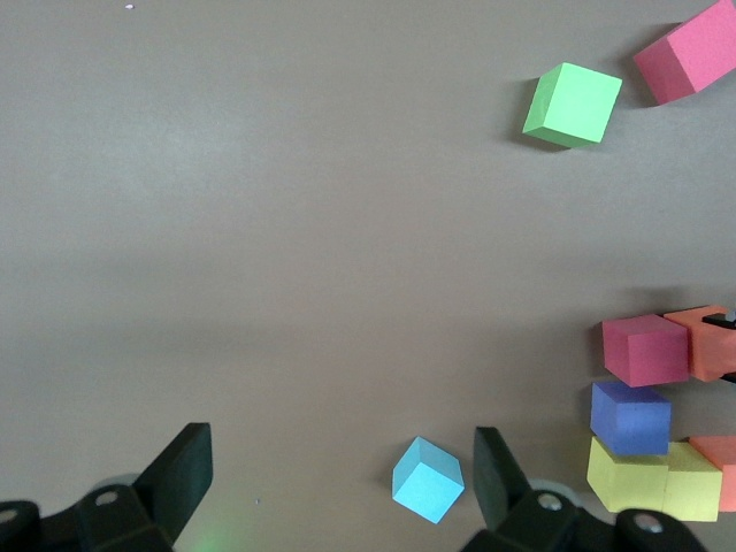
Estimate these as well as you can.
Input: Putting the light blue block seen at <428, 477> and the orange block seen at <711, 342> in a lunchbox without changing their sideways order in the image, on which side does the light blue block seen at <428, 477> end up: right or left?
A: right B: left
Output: B
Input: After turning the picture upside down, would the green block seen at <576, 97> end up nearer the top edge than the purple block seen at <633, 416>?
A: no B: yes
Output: A
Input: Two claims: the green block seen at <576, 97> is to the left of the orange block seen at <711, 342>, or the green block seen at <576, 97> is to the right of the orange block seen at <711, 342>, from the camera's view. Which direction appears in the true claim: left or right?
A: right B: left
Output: B
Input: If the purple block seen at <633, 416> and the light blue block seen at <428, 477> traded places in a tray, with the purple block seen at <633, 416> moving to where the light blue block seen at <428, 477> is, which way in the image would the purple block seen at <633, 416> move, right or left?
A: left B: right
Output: A
